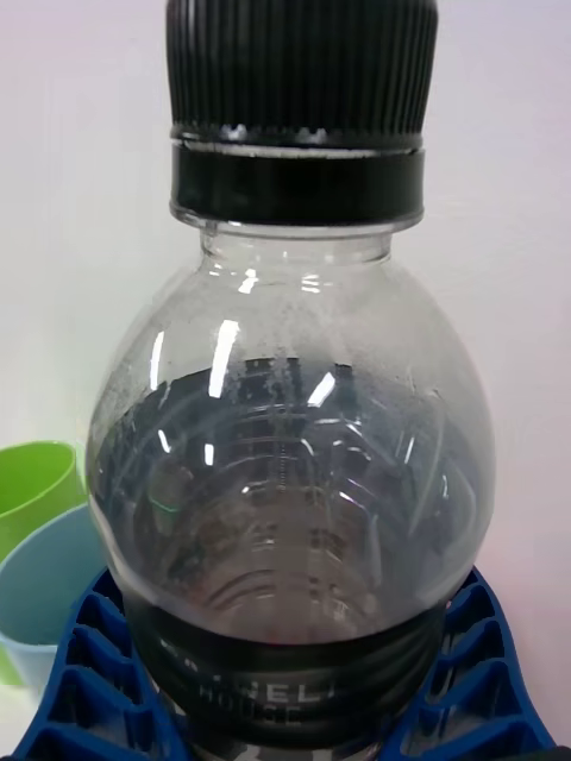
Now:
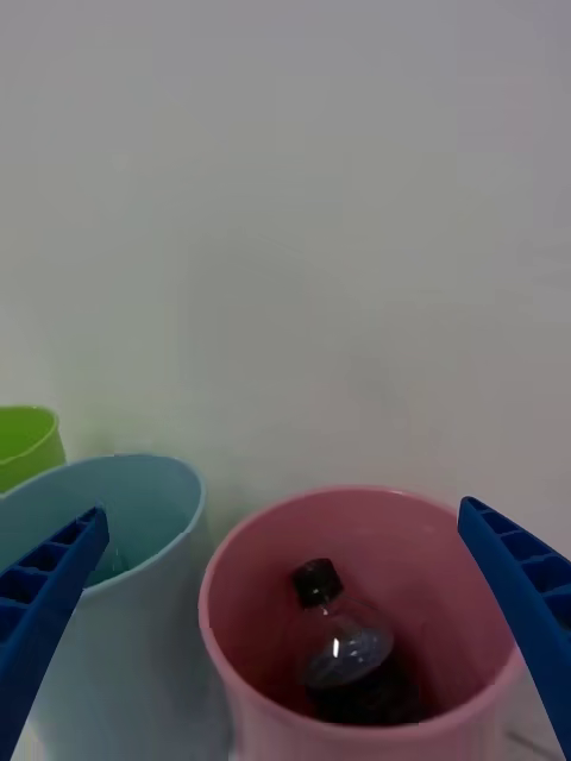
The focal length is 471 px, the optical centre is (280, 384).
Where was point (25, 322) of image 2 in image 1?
[41, 366]
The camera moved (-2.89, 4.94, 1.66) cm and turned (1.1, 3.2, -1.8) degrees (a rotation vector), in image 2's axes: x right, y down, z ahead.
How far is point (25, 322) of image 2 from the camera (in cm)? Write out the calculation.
Match in image 1: (41, 366)
Lens distortion: small
With the camera's turn undone = (41, 366) rotated by (-1.1, -3.2, 1.8) degrees = (8, 366)
Disparity in y = 366 - 322 = 44 px
Pixels from centre = 366 - 384 = -18 px
Depth = (focal length * move down - pixels from centre * move ahead) / disparity = (471 * 4.94 - (-18) * 1.66) / 44 = (2326.74 - (-29.88)) / 44 = 2356.62 / 44 = 53.6 cm
